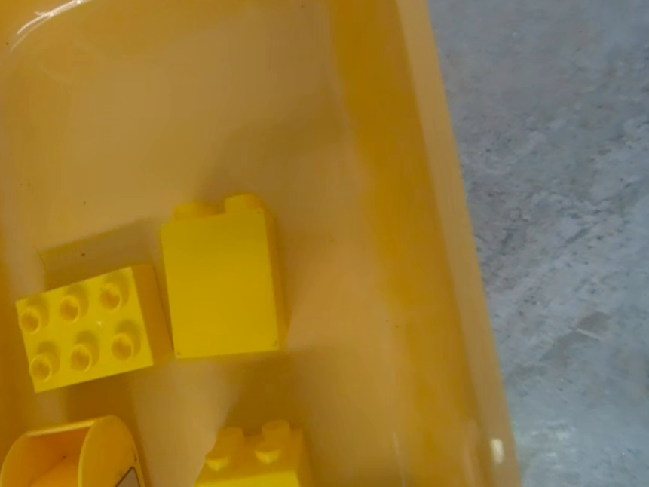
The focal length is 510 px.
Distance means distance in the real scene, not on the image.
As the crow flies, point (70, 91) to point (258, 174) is 0.08 metres.
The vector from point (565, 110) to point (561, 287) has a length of 0.05 metres.
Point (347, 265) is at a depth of 0.18 metres.
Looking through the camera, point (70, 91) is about 0.18 metres away.
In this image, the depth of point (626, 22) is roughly 0.18 metres.
